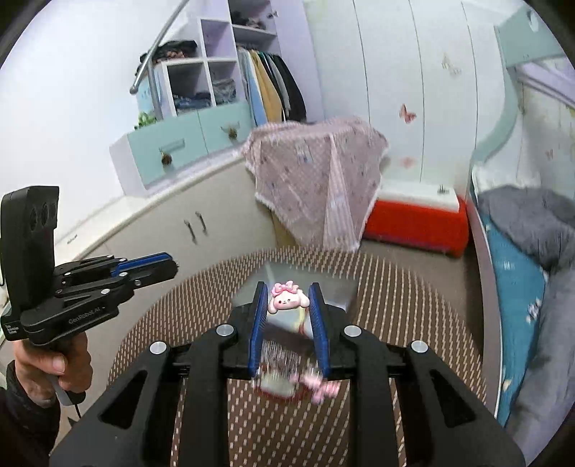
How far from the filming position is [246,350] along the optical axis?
6.8cm

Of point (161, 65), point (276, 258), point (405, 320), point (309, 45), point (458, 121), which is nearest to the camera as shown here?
point (405, 320)

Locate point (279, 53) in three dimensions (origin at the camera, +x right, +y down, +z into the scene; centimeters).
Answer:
(-4.5, -134.4, 124.7)

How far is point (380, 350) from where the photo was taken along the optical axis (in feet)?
0.200

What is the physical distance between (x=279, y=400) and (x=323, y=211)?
36.23 inches

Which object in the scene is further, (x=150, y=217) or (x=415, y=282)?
(x=150, y=217)

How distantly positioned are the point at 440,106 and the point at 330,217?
1.113 m

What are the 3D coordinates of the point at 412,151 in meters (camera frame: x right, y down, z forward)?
(0.884, -0.582, 1.301)

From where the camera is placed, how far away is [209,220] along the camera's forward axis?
0.978 meters

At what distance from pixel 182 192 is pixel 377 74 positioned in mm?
1409

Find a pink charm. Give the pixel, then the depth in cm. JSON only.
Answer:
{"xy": [288, 300], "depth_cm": 12.3}

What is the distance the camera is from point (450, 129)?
105.6 cm

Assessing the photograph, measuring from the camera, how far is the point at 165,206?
2.566 feet

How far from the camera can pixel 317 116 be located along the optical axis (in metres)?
1.449

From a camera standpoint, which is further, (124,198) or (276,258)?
(124,198)

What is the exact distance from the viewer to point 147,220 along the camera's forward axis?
726 millimetres

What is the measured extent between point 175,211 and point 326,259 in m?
0.680

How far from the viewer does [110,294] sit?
0.115 m
